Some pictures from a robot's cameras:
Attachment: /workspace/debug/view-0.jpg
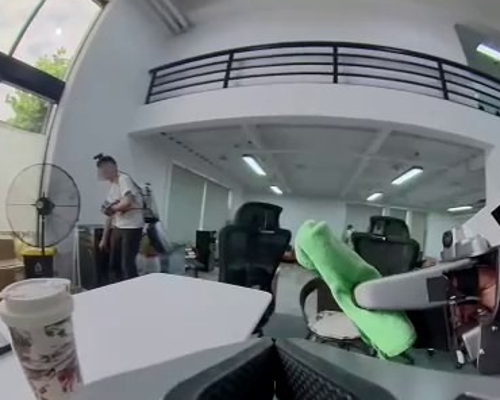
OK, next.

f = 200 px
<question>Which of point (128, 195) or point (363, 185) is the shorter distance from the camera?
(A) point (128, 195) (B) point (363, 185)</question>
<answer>A</answer>
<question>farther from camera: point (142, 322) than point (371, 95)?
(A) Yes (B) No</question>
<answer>B</answer>
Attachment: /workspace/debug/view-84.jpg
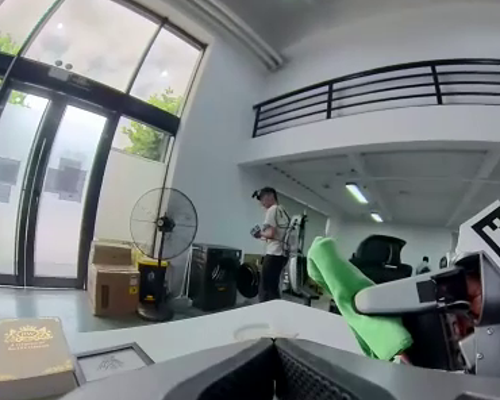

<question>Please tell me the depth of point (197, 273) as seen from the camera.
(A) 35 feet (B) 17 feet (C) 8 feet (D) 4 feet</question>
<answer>C</answer>
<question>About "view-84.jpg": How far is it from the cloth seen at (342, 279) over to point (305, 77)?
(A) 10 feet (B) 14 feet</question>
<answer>B</answer>
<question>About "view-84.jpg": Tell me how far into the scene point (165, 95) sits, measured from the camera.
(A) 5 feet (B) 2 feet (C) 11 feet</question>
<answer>C</answer>
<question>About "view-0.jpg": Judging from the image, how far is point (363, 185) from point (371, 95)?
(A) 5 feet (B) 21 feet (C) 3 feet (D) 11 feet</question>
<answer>D</answer>
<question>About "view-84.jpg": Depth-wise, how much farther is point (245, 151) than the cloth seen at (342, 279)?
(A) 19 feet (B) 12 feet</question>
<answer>B</answer>
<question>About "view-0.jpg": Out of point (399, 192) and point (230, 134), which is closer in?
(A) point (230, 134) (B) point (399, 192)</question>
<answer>A</answer>
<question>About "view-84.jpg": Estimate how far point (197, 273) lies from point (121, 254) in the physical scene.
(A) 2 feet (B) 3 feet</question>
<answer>B</answer>
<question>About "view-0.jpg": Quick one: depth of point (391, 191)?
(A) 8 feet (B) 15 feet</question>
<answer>B</answer>
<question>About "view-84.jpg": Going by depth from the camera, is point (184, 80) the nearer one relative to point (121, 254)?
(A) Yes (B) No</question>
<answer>B</answer>
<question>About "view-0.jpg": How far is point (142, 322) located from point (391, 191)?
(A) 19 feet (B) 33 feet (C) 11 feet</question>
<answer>A</answer>
